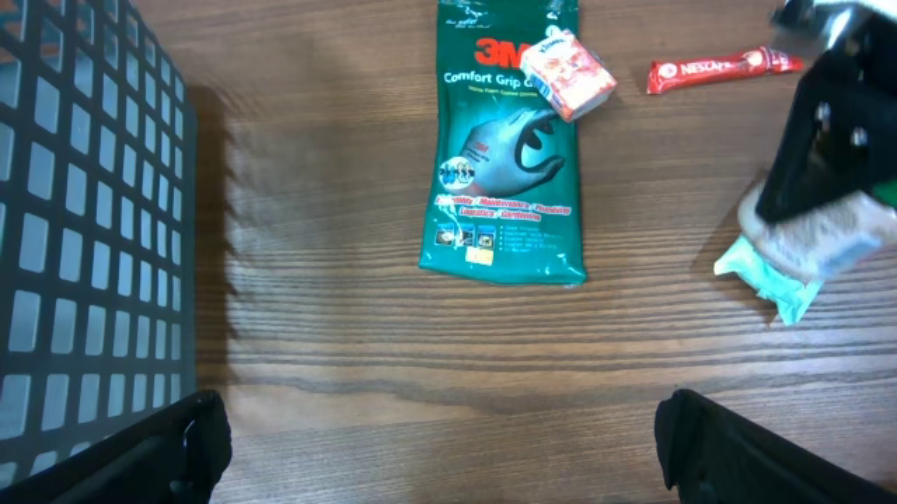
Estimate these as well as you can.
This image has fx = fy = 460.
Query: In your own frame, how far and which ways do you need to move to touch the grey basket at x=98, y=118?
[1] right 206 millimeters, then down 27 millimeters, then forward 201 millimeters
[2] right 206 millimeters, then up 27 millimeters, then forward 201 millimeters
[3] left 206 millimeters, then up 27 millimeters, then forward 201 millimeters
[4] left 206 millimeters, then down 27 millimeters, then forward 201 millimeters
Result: [3] left 206 millimeters, then up 27 millimeters, then forward 201 millimeters
